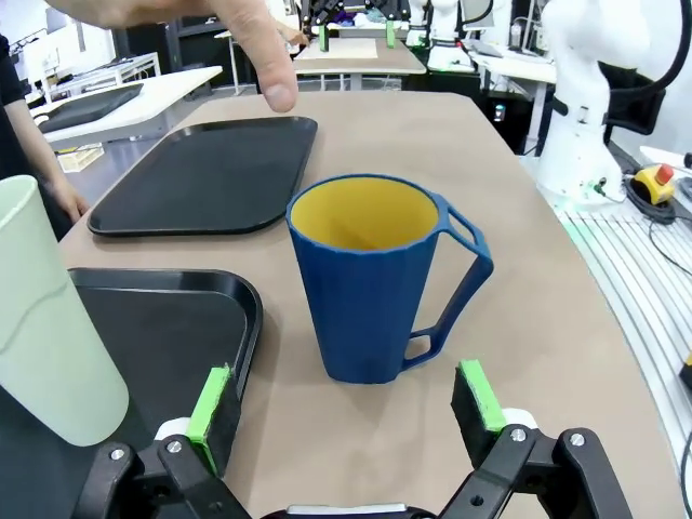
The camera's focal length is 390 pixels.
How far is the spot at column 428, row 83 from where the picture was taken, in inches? Approximately 65.7 inches.
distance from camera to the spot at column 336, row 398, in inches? Approximately 9.6 inches.
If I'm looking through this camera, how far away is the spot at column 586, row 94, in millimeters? Around 567 millimeters.
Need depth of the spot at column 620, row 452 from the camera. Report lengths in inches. It's 7.5 inches away.
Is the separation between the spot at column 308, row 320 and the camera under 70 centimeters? yes
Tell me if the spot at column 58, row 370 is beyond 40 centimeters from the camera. no
